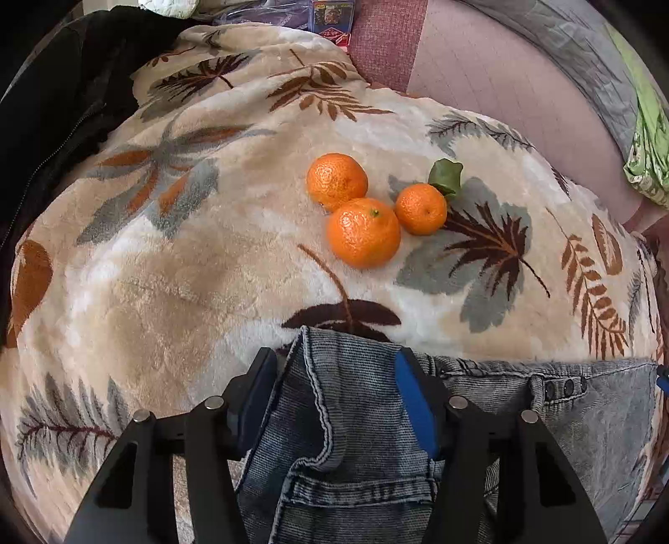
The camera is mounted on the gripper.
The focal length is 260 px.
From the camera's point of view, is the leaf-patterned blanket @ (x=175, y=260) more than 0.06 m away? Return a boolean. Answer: true
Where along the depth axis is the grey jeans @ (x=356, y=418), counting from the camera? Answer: 0.102 m.
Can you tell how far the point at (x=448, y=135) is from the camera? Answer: Close to 0.218 m.
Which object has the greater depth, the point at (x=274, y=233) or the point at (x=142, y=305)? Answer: The point at (x=274, y=233) is the farther one.
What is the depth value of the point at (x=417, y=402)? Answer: The camera is 0.082 m from the point at (x=417, y=402).
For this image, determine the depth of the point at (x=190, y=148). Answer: The camera is 0.146 m from the point at (x=190, y=148).
